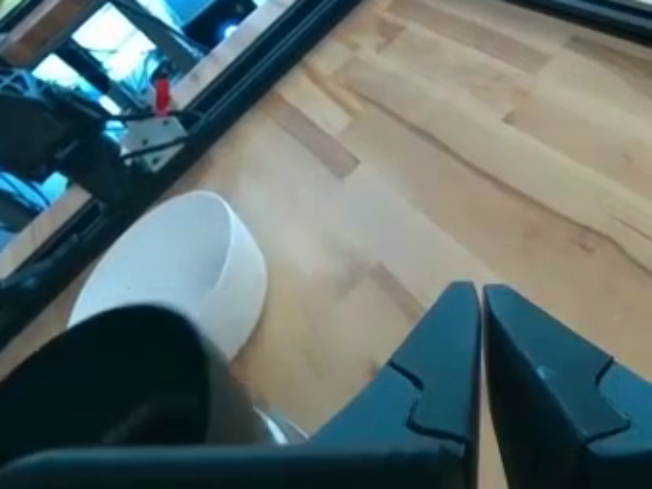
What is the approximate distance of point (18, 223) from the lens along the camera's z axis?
5.603 feet

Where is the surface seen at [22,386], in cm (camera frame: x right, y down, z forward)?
(-12.9, 6.1, 30.1)

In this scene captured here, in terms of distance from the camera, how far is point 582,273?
328 mm

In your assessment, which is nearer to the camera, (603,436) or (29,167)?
(603,436)

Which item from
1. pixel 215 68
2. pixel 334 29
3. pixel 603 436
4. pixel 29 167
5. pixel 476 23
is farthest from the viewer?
pixel 215 68

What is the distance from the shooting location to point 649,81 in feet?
1.20

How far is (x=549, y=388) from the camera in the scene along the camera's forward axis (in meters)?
0.07

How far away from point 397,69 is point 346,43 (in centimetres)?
10.6

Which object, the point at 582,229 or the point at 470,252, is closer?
the point at 582,229

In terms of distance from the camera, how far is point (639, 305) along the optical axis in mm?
299

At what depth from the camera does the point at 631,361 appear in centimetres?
28.7

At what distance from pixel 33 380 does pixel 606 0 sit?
0.41 metres

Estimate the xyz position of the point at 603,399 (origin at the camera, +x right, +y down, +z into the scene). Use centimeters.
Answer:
(2.9, 1.7, 6.4)

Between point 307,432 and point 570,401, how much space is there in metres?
0.34

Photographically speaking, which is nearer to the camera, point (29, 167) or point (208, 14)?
point (29, 167)

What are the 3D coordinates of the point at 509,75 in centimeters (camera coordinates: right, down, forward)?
(13.8, -12.7, 45.1)

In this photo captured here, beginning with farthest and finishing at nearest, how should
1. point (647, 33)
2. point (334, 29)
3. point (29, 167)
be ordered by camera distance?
point (334, 29) > point (29, 167) > point (647, 33)

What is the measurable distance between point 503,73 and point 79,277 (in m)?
0.46

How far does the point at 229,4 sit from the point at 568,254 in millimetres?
1998

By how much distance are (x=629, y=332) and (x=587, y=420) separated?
10.51 inches

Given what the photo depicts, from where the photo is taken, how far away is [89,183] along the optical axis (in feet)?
2.12

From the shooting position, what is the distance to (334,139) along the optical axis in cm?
54.2

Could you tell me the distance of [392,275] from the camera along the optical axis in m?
0.41
